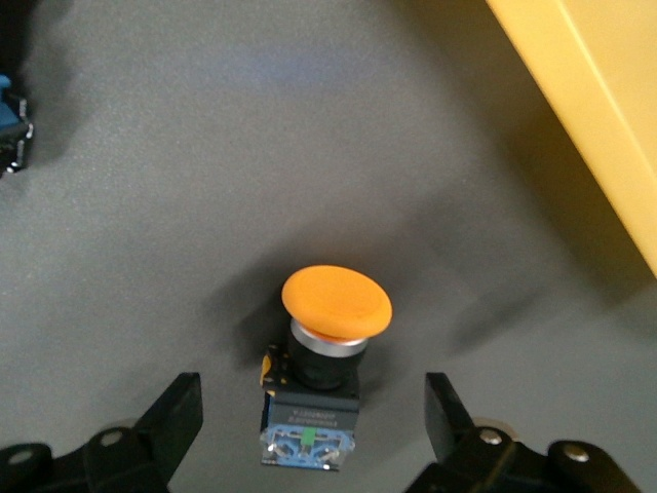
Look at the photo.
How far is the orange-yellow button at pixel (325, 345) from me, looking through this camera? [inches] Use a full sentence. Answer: The orange-yellow button at pixel (325, 345) appears at a camera distance of 5.2 in.
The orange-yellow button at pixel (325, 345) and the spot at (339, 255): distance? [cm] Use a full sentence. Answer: In the real scene, the orange-yellow button at pixel (325, 345) and the spot at (339, 255) are separated by 3.7 cm, point to point.
